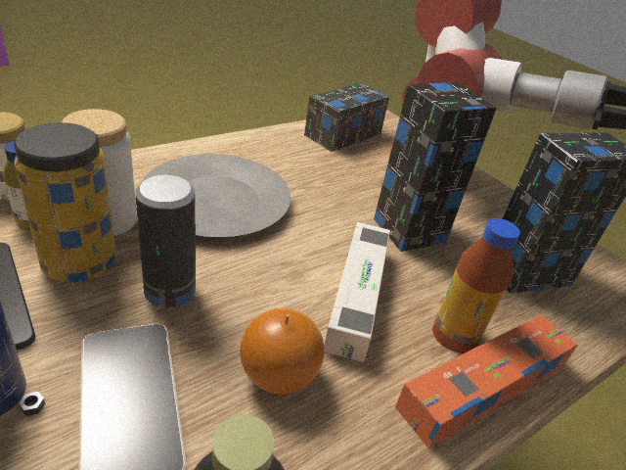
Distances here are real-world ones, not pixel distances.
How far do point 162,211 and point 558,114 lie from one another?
1.616 ft

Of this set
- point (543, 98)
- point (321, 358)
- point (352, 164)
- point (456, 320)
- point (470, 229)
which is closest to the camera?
point (321, 358)

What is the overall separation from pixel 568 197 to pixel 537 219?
42 mm

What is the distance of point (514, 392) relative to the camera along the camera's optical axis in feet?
1.61

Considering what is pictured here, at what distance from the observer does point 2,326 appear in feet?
1.27

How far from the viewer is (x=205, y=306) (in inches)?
21.31

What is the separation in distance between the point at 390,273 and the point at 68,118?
1.314 feet

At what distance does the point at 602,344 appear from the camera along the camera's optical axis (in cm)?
57.9

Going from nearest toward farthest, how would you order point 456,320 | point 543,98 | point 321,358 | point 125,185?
point 321,358, point 456,320, point 125,185, point 543,98

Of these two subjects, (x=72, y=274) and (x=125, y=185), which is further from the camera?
(x=125, y=185)

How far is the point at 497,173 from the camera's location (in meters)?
2.70

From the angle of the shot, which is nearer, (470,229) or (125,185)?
(125,185)

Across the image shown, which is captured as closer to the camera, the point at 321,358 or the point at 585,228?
the point at 321,358

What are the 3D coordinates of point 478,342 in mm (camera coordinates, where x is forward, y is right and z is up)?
(540, 175, -113)

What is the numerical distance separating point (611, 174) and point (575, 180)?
0.149 feet

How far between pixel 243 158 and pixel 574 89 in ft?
1.47

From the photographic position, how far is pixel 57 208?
1.568 feet

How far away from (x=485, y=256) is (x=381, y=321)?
0.14m

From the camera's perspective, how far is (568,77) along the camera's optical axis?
626 millimetres

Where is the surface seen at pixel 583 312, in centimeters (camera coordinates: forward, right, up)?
(61.7, 32.6, -9.4)

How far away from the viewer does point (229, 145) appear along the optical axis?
82.3cm

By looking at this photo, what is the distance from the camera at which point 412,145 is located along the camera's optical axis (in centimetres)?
60.5

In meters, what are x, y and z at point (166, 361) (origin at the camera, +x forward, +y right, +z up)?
(0.470, -0.134, -0.116)
